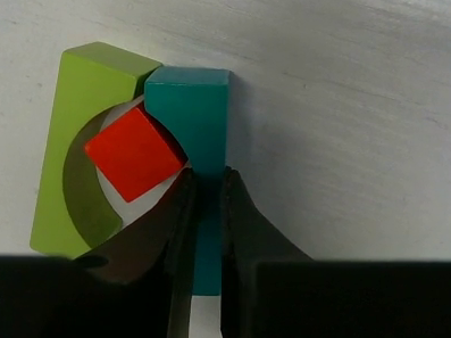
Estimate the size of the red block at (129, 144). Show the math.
Actual span ≈ 2.4 cm
Edge pixels: (112, 123), (159, 182)
Span in the image = √((159 − 112)² + (182 − 123)²) = 75 px
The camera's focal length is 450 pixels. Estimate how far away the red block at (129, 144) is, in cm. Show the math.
Depth = focal length × actual span / span in the image = 450 × 2.4 / 75 = 14.4 cm
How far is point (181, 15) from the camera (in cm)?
15.0
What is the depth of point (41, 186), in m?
0.151
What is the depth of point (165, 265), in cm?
7.9
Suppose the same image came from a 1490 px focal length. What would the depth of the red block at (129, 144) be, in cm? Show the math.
Depth = focal length × actual span / span in the image = 1490 × 2.4 / 75 = 47.7 cm
